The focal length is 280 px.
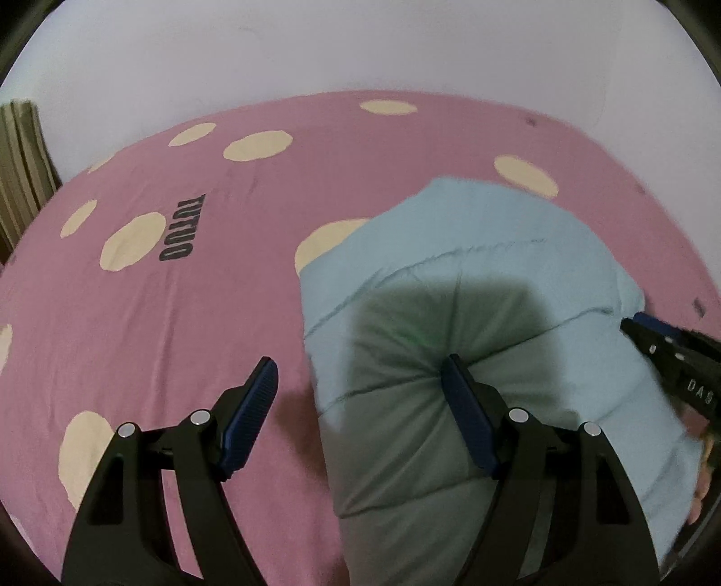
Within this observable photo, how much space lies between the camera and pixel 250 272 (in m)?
0.21

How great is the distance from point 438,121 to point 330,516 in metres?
0.55

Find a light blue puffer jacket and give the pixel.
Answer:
(472,288)

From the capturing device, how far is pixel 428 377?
11.3 centimetres

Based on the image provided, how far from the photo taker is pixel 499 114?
494mm

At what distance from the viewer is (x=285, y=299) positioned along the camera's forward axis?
0.637 ft

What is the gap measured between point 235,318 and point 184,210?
0.592 ft

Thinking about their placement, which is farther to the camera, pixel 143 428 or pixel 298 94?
pixel 298 94

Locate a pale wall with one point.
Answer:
(360, 45)

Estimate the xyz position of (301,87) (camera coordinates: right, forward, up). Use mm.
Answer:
(-142, 505, 487)

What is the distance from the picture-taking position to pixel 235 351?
0.17m

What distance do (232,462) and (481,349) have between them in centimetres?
11.0

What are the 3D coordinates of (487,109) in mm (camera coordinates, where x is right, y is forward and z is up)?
(301, 506, 444)

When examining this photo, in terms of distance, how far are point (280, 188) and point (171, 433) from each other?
0.27 m

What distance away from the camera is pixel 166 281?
0.666 ft

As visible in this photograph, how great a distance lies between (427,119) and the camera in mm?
411

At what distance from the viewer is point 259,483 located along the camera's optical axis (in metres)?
0.12

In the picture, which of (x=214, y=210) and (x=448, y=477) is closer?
(x=448, y=477)

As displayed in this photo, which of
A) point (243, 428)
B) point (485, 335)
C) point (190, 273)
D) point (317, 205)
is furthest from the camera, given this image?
point (317, 205)

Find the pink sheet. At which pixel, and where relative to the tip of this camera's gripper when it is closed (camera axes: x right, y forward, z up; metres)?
[135,316], offset (-0.196, 0.050, 0.016)
